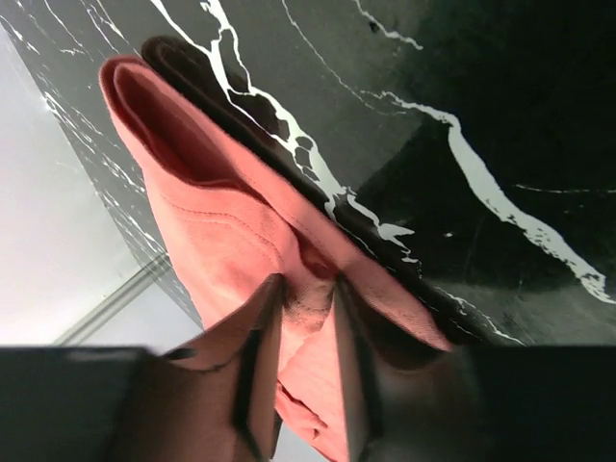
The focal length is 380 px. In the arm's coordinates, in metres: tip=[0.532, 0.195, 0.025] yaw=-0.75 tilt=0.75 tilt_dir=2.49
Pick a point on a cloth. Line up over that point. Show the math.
Cloth: pixel (236, 225)
Spot straight below the gripper: (307, 284)
Offset right in the picture ≈ -0.035 m
Offset up in the picture ≈ 0.013 m
Picture right, in the arm's axes = (cos(yaw), sin(yaw)) = (cos(-0.75), sin(-0.75)) = (0.732, -0.682)
Picture up, in the arm's axes = (-sin(yaw), cos(yaw)) = (0.682, 0.732)
Move = offset right * picture right + offset up * picture up = -0.035 * (0.732, -0.682) + 0.013 * (0.682, 0.732) = (-0.017, 0.033) m
New position = tip + move = (0.532, 0.195) + (-0.017, 0.033) = (0.515, 0.228) m
Distance to move = sqrt((-0.017)^2 + 0.033^2) = 0.037 m
Lined up before moving (within 0.02 m)? 0.037 >= 0.02, so no
